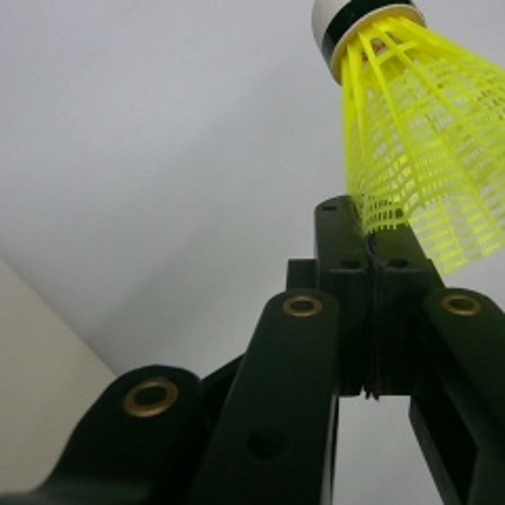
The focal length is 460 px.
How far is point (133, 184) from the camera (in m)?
0.240
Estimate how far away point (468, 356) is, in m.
0.066
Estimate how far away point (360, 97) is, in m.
0.101
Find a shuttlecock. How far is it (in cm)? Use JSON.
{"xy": [463, 179], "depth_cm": 9.5}
